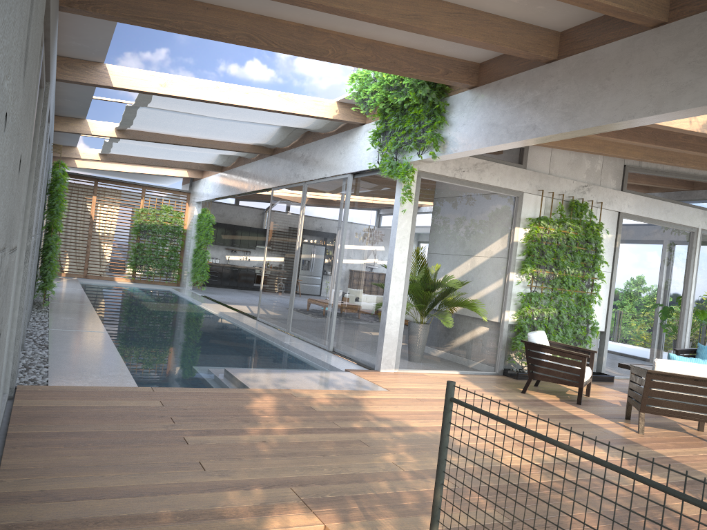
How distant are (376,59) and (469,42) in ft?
3.79

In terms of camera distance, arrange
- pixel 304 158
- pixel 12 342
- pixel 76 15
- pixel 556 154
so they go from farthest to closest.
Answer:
1. pixel 304 158
2. pixel 556 154
3. pixel 76 15
4. pixel 12 342

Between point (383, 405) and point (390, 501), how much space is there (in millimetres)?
2447

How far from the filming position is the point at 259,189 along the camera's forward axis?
525 inches

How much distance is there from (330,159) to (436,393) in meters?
4.67

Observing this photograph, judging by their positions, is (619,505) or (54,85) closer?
(619,505)

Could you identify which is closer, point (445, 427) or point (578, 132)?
point (445, 427)

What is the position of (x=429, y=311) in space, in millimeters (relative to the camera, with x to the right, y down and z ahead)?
(1016, 626, 8226)

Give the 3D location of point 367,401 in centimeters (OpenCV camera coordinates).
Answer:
(14, 135, 605)

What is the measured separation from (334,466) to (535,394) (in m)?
4.29

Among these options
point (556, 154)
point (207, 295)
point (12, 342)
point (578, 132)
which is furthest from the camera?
point (207, 295)

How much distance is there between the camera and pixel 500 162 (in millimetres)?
8584

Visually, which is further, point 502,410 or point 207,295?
point 207,295

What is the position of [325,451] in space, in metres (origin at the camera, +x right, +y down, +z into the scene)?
(-0.20, 1.31, 4.29)

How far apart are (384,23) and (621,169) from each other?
245 inches

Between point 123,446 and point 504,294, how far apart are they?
6.12m

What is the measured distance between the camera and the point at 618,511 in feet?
12.4

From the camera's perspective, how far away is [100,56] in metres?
7.15

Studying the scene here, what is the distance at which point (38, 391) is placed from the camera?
498 centimetres

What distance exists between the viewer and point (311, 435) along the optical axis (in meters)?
4.66

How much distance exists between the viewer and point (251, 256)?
74.6 ft

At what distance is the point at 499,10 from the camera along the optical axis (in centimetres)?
521

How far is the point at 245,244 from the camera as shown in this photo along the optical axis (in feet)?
73.0
